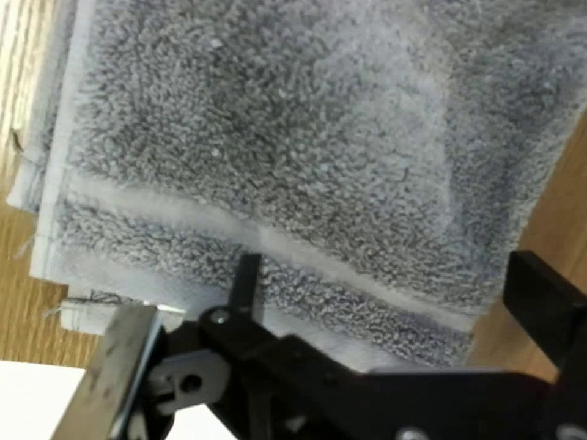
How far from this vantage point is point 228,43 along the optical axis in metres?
0.135

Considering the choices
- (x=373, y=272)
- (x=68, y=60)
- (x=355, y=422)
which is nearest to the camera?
(x=355, y=422)

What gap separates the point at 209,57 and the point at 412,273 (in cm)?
10.3

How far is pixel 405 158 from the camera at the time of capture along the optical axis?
6.01 inches

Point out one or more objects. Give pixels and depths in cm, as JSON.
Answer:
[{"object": "towel", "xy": [287, 134], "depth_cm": 14.6}]

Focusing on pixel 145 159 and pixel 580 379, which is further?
pixel 145 159

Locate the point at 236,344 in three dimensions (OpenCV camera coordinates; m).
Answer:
(-0.013, 0.029, 0.104)

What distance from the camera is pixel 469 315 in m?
0.176

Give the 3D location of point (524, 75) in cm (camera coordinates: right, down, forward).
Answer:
(7.8, -4.9, 15.0)

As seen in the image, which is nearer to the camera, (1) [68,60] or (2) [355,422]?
(2) [355,422]

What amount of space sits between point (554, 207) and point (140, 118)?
0.164 meters

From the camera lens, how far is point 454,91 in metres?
0.152

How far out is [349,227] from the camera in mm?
159

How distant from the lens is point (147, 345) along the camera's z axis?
102 millimetres

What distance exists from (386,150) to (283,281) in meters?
0.059

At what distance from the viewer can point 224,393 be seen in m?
0.109

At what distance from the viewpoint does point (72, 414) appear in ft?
0.275
